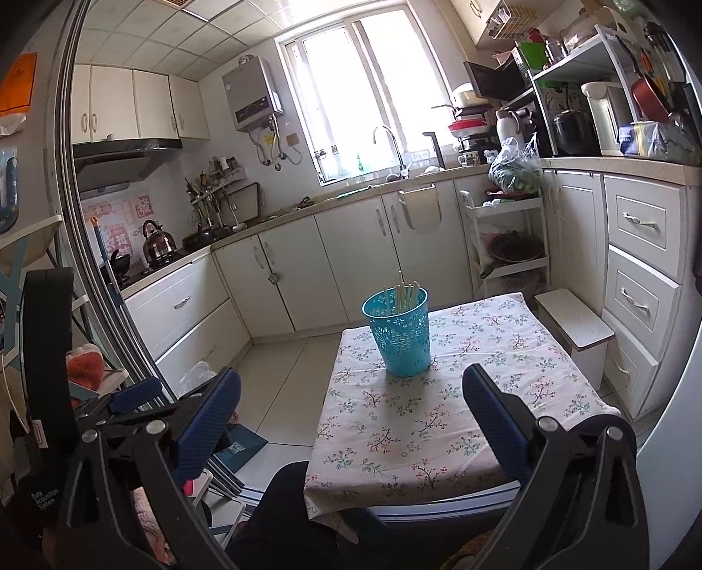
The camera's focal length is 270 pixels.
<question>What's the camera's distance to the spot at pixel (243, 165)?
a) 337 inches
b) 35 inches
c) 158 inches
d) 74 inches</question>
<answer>d)</answer>
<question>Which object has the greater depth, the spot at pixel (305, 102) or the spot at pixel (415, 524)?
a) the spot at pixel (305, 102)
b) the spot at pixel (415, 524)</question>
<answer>a)</answer>
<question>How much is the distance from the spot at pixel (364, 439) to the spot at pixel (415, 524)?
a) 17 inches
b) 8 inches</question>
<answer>a)</answer>
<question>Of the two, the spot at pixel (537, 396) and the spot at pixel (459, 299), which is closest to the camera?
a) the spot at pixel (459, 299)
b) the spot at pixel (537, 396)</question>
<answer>b)</answer>
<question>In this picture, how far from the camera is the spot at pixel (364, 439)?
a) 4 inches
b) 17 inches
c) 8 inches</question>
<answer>b)</answer>
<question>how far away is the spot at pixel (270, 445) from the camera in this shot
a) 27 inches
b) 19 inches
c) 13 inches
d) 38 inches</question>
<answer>d)</answer>
